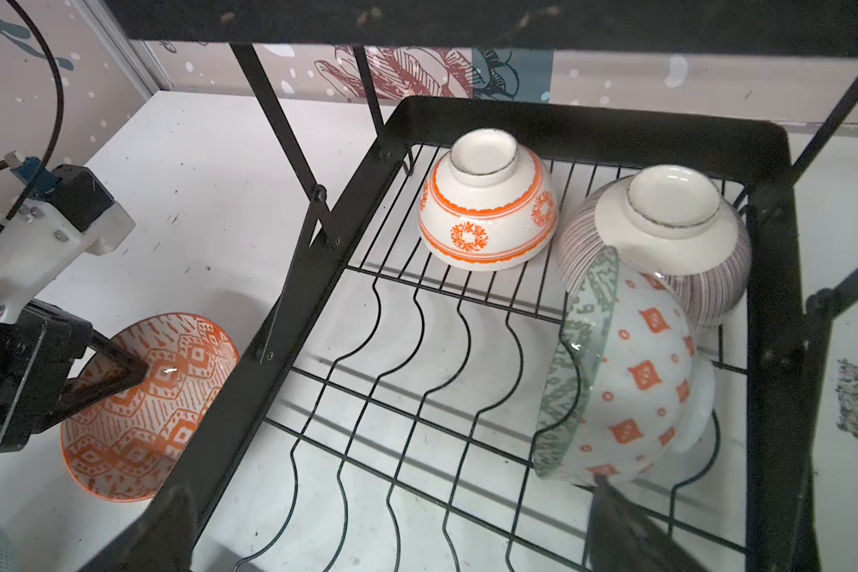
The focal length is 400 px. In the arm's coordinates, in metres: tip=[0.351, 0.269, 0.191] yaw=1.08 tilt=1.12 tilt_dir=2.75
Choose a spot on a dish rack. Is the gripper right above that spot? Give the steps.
Dish rack: at (389, 413)
Where the gripper would land: (449, 557)
Offset right in the picture ~ -0.035 m
Offset up in the picture ~ 0.080 m
Picture right, in the arm's axes = (cos(yaw), sin(yaw)) = (cos(1.08), sin(1.08)) = (0.471, 0.882)
Picture up, in the arm's axes = (-sin(yaw), cos(yaw)) = (-0.882, 0.471)
Move = offset right * picture right + offset up * picture up = -0.035 * (0.471, 0.882) + 0.080 * (-0.882, 0.471) = (-0.087, 0.007) m
Target = tip + move = (0.351, 0.269) + (-0.087, 0.007) = (0.264, 0.276) m
Length of the move = sqrt((-0.087)**2 + 0.007**2) = 0.087 m
Lined up (within 0.02 m)? 0.087 >= 0.02, so no
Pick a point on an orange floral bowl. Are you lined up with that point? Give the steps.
Orange floral bowl: at (126, 438)
Where the gripper would land: (449, 557)
Offset right in the picture ~ -0.221 m
Offset up in the picture ~ 0.070 m
Picture right, in the arm's axes = (cos(yaw), sin(yaw)) = (cos(1.08), sin(1.08)) = (0.471, 0.882)
Picture up, in the arm's axes = (-sin(yaw), cos(yaw)) = (-0.882, 0.471)
Move = offset right * picture right + offset up * picture up = -0.221 * (0.471, 0.882) + 0.070 * (-0.882, 0.471) = (-0.166, -0.162) m
Target = tip + move = (0.351, 0.269) + (-0.166, -0.162) = (0.185, 0.107) m
Length of the move = sqrt((-0.166)**2 + (-0.162)**2) = 0.232 m
Lined up (within 0.02 m)? 0.232 >= 0.02, so no
